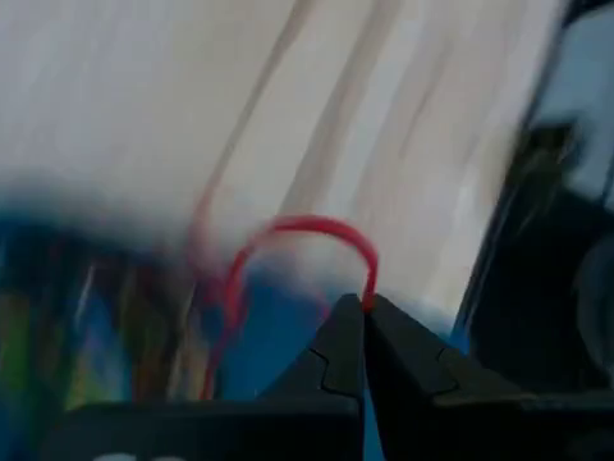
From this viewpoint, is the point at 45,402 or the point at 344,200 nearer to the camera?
the point at 45,402

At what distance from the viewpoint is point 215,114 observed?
9.41 inches

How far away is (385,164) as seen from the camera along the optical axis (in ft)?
0.981

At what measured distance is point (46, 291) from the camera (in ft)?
0.662

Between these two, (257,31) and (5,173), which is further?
(257,31)

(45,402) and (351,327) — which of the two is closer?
(351,327)

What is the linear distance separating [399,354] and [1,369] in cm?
20.4

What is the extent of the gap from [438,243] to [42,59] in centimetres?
27.8

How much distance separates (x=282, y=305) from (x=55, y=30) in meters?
0.187

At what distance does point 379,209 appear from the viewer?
29.7 centimetres

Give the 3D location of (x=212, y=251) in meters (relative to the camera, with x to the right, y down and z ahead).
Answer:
(-0.054, 0.012, 0.240)

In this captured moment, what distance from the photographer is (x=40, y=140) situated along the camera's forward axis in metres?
0.199

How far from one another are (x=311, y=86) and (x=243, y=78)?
4.6cm

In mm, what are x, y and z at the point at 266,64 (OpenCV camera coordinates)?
(-24, -101, 253)

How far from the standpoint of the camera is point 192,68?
0.761ft

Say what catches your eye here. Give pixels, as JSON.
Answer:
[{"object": "red rubber band", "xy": [289, 261]}]

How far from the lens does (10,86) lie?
193 mm

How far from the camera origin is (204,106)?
236 millimetres
